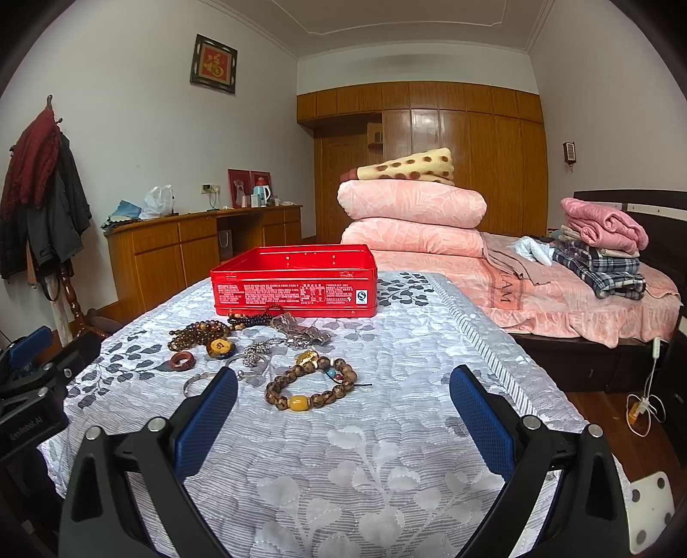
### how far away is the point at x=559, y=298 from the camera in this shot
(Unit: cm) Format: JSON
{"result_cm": 71.5}

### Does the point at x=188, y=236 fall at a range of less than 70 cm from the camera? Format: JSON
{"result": false}

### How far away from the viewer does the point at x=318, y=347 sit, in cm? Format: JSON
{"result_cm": 29.3}

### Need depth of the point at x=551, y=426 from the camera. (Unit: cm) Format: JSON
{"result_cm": 13.6}

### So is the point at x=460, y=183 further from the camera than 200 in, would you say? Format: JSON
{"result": false}

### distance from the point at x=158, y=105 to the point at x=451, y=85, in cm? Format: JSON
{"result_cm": 352.2}

